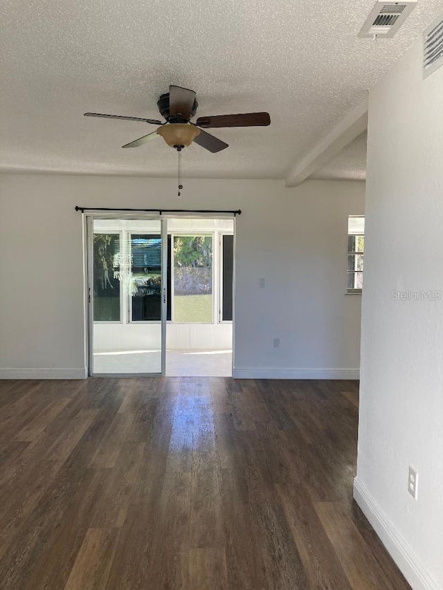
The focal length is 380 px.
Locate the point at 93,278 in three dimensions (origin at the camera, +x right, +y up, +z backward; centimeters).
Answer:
(-163, 21, -481)

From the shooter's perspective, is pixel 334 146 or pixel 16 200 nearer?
pixel 334 146

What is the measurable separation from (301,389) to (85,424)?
2.39 m

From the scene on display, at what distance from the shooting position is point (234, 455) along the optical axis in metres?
2.80

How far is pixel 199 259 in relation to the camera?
6.88 metres

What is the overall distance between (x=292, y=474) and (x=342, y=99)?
2471 millimetres

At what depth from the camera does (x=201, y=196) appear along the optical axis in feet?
15.3

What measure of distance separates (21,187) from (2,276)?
1100 mm

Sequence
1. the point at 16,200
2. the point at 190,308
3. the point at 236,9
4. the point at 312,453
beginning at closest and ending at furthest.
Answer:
the point at 236,9, the point at 312,453, the point at 16,200, the point at 190,308

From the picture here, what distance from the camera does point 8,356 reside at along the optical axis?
4680mm

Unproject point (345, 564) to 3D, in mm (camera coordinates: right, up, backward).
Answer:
(581, -1266, -1782)

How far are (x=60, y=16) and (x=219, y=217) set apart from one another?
3.21 meters

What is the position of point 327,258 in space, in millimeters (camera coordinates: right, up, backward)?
(1330, 459, -4746)

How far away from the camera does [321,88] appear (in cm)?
226

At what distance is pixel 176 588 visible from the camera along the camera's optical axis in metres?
1.63

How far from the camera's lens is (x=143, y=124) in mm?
2822

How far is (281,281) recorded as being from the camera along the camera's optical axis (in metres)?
4.75

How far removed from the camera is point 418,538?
1.66 m

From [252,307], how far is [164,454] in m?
2.35

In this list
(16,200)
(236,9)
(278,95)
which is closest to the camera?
(236,9)

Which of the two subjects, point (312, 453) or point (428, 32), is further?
point (312, 453)

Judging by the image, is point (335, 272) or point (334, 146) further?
point (335, 272)

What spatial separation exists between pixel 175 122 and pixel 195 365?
386 cm
